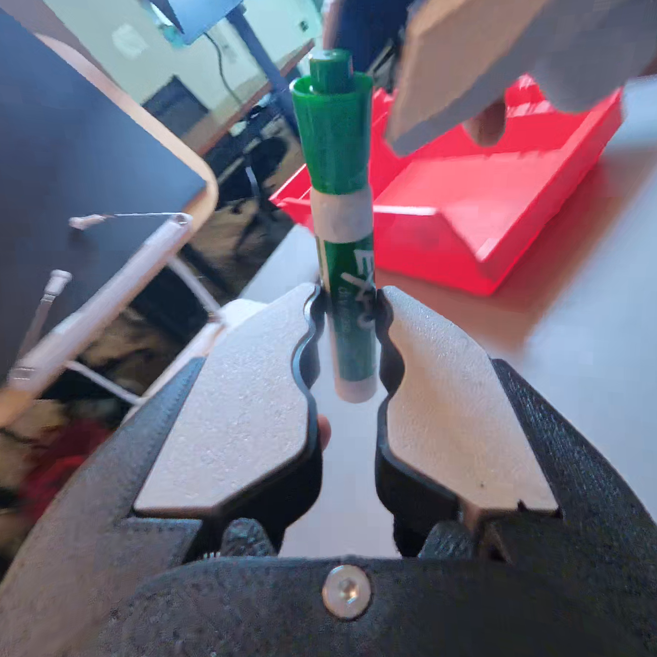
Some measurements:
How far into the scene is the spot at (399, 231), counting from the camera?
Options: 21.6 centimetres | 33.1 centimetres | 14.1 centimetres
Answer: 33.1 centimetres
Depth reading at the spot at (38, 140)?
Options: 38.6 centimetres | 67.9 centimetres
Answer: 38.6 centimetres
Taking depth into account, what's the distance between the spot at (82, 435) and the spot at (399, 231)?
Options: 95.3 centimetres | 378.7 centimetres | 190.0 centimetres | 754.9 centimetres
Answer: 190.0 centimetres
